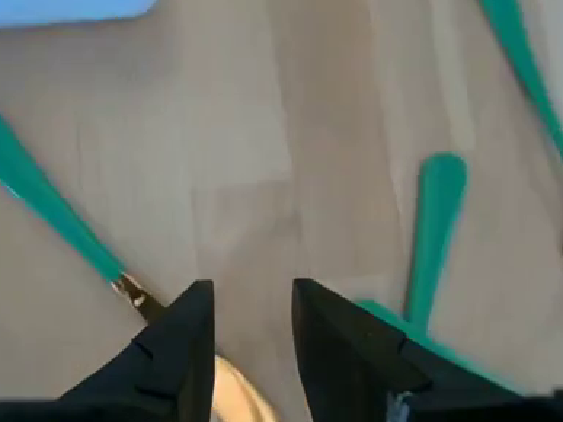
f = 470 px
What distance is pixel column 236, row 274 from the camera at? In cm, please.
Maybe 20.9 cm.
How much distance separates the camera from pixel column 424, row 358? In cm, please.
Its depth is about 7.2 cm.
Along the viewing direction, how far away is pixel column 288, row 73? In cm, please.
It's about 22.9 cm away.
Is distance camera to pixel column 69, row 53 smaller than 26 cm?
yes
Quick one: depth of pixel column 445, row 299? In cm, please.
Roughly 23.3 cm from the viewpoint.
